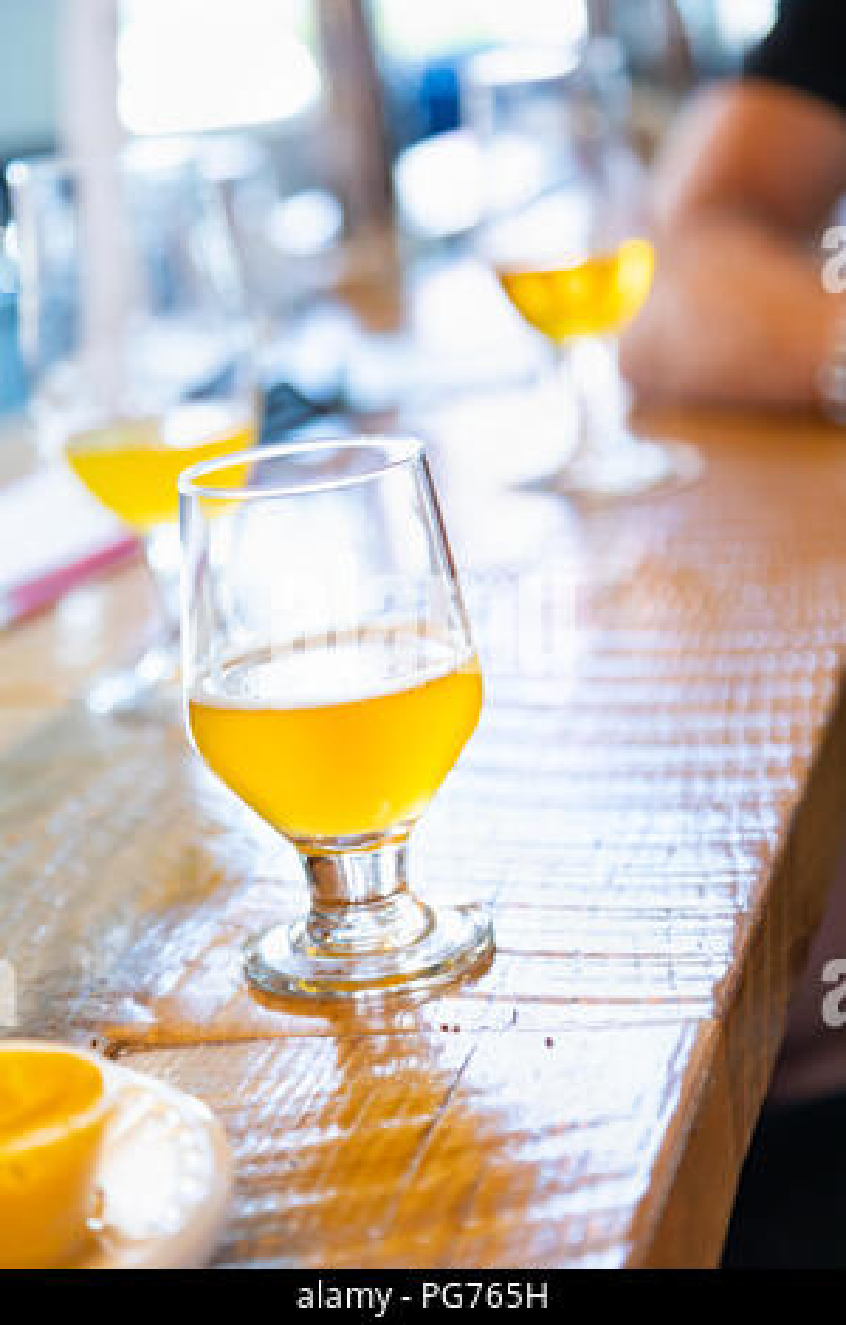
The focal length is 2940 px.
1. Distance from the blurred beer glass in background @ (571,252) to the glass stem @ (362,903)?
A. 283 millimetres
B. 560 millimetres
B. 560 millimetres
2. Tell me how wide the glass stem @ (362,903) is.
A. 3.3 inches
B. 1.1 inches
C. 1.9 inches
B. 1.1 inches
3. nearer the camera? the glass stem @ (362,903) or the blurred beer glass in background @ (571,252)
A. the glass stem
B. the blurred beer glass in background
A. the glass stem
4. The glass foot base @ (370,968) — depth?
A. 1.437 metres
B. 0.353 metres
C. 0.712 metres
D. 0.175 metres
C. 0.712 metres
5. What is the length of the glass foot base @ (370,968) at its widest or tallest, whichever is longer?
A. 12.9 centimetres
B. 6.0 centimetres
B. 6.0 centimetres
